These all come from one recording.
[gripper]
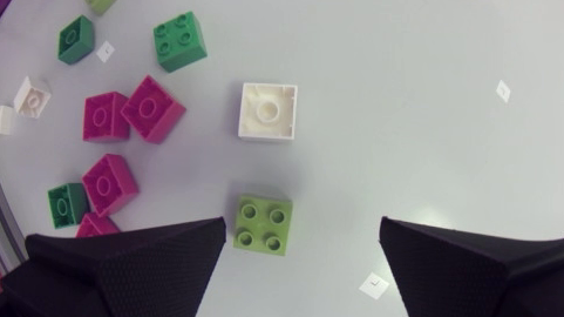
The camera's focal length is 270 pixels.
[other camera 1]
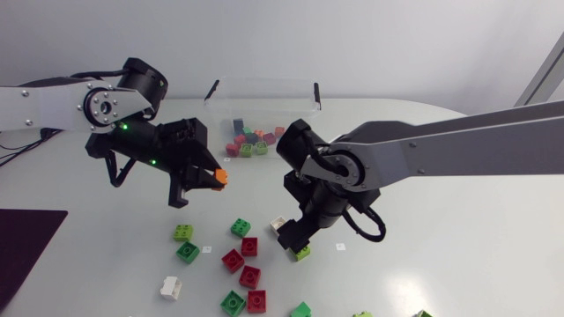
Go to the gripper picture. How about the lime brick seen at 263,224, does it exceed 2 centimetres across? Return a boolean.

true

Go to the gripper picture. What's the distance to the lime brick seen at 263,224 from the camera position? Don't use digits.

fifteen centimetres

